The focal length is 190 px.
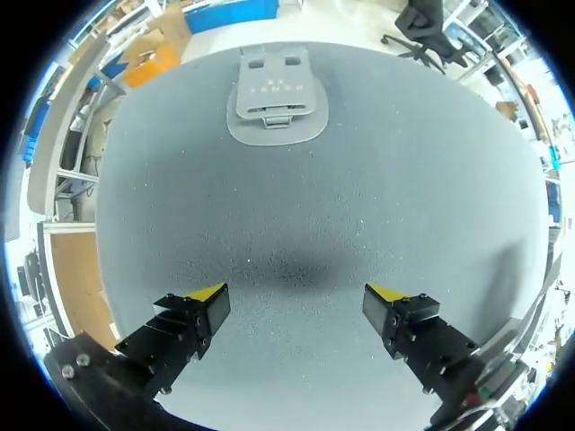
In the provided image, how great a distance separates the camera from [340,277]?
138 mm

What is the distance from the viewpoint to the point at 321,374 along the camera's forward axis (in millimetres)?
137

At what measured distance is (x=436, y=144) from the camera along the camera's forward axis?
0.143 metres

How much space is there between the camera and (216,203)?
0.136 metres

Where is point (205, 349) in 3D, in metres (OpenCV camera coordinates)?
(-0.043, 0.061, 0.068)

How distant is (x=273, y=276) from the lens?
136 mm

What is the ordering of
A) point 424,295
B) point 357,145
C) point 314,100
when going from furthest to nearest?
1. point 357,145
2. point 314,100
3. point 424,295

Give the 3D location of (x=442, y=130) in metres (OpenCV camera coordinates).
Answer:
(0.162, -0.102, 0.144)

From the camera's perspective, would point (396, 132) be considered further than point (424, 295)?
Yes

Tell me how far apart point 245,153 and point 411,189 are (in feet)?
0.465

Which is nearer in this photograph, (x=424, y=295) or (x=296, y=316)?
(x=424, y=295)

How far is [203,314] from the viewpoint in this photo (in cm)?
7.2

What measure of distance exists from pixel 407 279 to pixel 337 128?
142 millimetres

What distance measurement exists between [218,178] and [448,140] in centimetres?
23.7

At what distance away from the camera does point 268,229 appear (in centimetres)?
13.7

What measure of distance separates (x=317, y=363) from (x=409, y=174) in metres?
0.188

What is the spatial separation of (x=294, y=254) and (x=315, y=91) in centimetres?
14.1

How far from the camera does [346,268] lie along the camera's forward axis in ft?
0.454

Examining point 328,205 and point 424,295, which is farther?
point 328,205

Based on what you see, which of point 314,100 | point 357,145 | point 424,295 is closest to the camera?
point 424,295

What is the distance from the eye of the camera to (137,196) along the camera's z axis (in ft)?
0.436

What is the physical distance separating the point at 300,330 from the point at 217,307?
79 mm

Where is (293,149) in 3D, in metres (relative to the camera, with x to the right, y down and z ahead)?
(-0.002, -0.056, 0.138)
